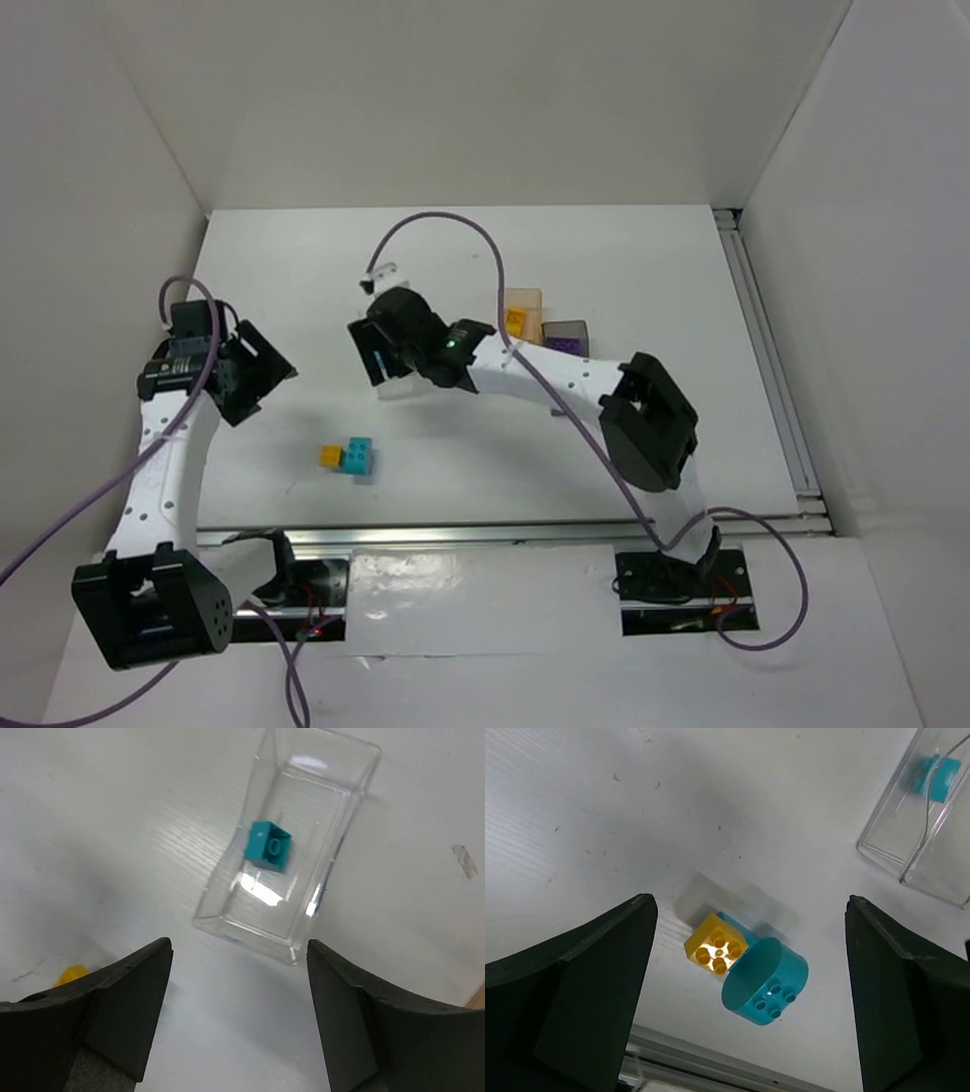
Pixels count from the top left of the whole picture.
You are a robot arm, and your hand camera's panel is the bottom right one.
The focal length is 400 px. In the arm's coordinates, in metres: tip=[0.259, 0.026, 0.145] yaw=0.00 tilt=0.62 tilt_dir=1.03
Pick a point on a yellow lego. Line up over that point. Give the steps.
Yellow lego: at (714, 943)
Where the gripper would land: (680, 816)
Offset right in the image: about 0.013 m
Offset up in the image: about -0.081 m
Image right, in the arm's axes = (cos(yaw), sin(yaw)) = (cos(0.00), sin(0.00)) = (1.000, 0.000)
Image up, in the arm's axes = (-sin(yaw), cos(yaw)) = (0.000, 1.000)
Move = offset right * image right + offset up * image up = 0.013 * (1.000, 0.000) + (-0.081) * (0.000, 1.000) = (0.013, -0.081) m
Target = tip + move = (0.259, 0.026) + (0.013, -0.081) = (0.272, -0.055) m
Distance to move = sqrt(0.013^2 + (-0.081)^2) = 0.082 m
Lined up before the move (within 0.02 m)? 0.082 >= 0.02, so no
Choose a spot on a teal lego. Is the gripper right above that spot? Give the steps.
Teal lego: at (765, 980)
Where the gripper would land: (680, 816)
Offset right in the image: about 0.044 m
Offset up in the image: about -0.107 m
Image right, in the arm's axes = (cos(yaw), sin(yaw)) = (cos(0.00), sin(0.00)) = (1.000, 0.000)
Image up, in the arm's axes = (-sin(yaw), cos(yaw)) = (0.000, 1.000)
Move = offset right * image right + offset up * image up = 0.044 * (1.000, 0.000) + (-0.107) * (0.000, 1.000) = (0.044, -0.107) m
Target = tip + move = (0.259, 0.026) + (0.044, -0.107) = (0.303, -0.081) m
Distance to move = sqrt(0.044^2 + (-0.107)^2) = 0.116 m
Lined up (within 0.02 m)? 0.116 >= 0.02, so no
